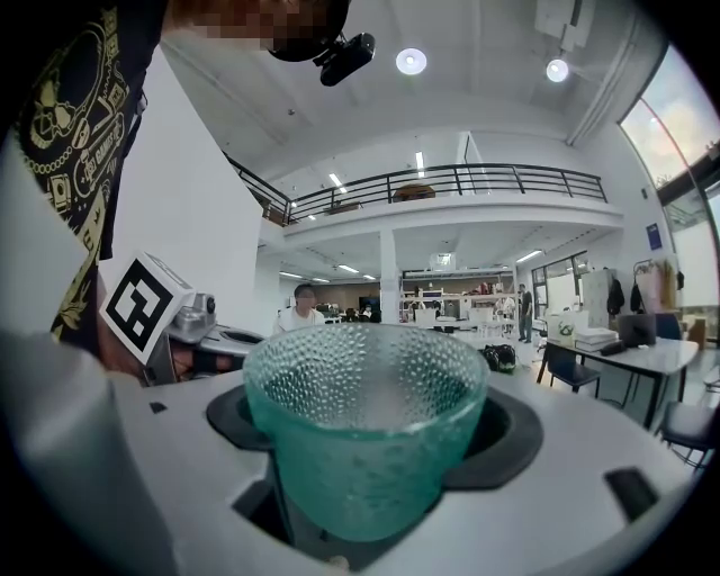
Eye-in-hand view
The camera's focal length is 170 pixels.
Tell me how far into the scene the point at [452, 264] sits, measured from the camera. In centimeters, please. 258.6 cm from the camera.
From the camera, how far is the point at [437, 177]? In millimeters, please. Maybe 2818 mm.
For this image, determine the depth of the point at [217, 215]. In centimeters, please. Approximately 103.6 cm.
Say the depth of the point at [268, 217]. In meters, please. 3.695 m or so.
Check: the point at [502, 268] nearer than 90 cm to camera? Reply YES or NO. NO.
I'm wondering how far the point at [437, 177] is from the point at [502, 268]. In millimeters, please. Estimated: 2051 mm.
